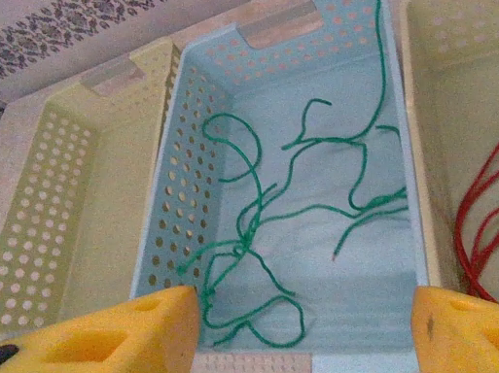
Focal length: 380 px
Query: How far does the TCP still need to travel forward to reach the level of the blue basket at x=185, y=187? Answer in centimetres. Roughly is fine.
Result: About 23 centimetres along the axis.
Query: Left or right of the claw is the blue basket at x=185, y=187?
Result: Looks like left.
